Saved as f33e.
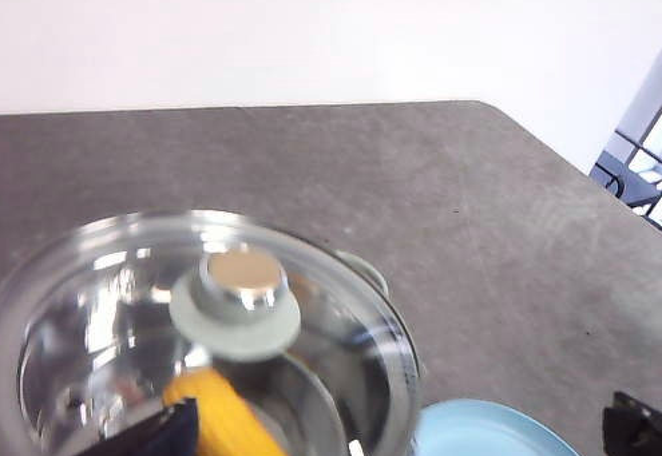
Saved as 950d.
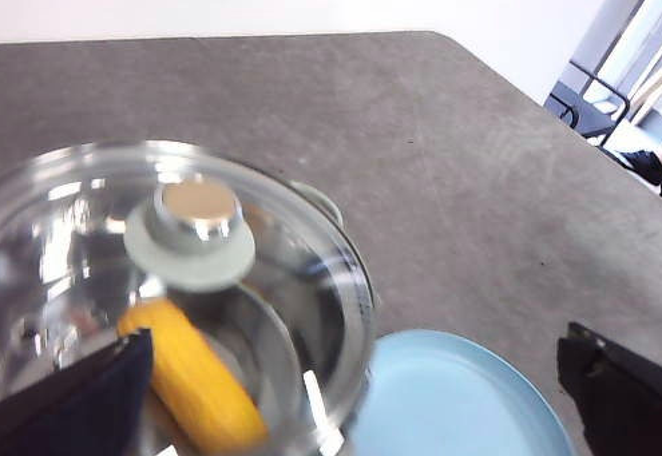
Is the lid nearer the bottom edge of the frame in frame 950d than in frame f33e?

No

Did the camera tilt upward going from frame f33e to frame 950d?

No

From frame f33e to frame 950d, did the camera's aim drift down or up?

Down

